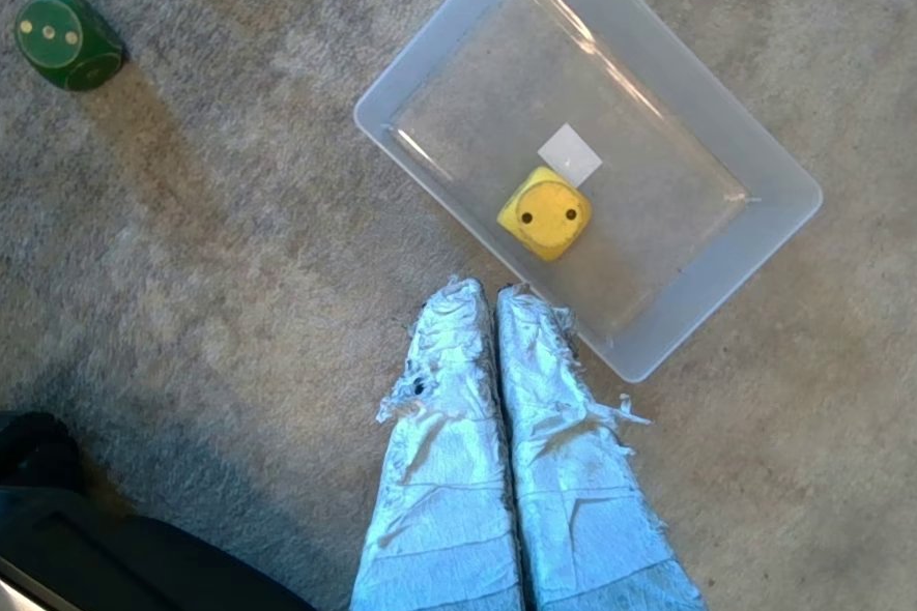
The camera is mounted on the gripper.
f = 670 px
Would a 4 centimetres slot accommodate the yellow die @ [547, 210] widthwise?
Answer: No.
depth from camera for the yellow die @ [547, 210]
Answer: About 45.4 centimetres from the camera.
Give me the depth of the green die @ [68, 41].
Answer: 44.0 centimetres from the camera.
